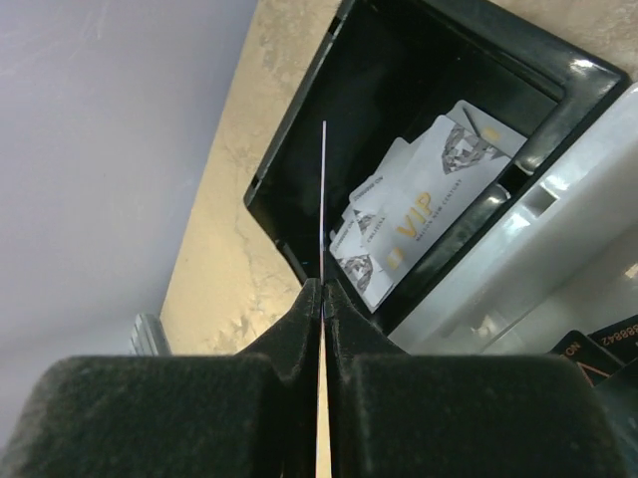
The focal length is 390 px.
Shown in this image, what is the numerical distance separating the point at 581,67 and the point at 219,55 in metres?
0.393

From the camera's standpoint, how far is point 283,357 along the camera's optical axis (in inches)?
3.04

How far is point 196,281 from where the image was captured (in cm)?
46.6

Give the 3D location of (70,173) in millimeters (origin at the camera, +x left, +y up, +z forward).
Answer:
(277, 77, 419)

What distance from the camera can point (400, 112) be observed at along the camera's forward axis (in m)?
0.215

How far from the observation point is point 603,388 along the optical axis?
0.143 m

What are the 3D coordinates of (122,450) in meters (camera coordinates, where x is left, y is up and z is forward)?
(0.016, -0.016, 0.030)

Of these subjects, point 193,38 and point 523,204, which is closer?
point 523,204

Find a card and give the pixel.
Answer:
(323, 195)

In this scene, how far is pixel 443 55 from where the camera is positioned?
0.197 meters

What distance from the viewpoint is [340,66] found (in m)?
0.181

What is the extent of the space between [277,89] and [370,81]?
0.583 ft

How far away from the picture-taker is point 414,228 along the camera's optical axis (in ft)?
0.678

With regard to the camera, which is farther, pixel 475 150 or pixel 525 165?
pixel 475 150

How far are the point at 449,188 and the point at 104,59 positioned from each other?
363mm

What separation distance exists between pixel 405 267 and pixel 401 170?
5.3 centimetres

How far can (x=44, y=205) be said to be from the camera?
1.397ft

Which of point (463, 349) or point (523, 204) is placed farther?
point (463, 349)
